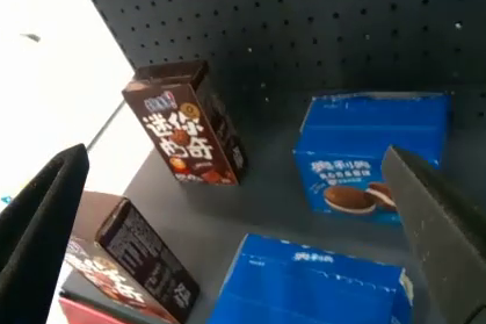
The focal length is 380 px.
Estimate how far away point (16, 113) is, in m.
1.668
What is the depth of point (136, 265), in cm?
29.3
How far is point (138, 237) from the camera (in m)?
0.291
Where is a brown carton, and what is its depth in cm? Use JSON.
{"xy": [171, 96], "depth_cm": 37.6}
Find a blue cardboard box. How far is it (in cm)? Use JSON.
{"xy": [358, 122], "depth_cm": 31.9}
